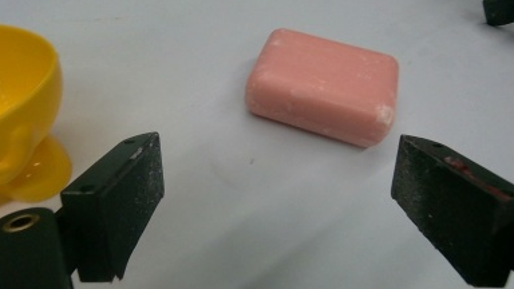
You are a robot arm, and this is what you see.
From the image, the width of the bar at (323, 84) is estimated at seven centimetres.
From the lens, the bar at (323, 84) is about fifteen centimetres away.
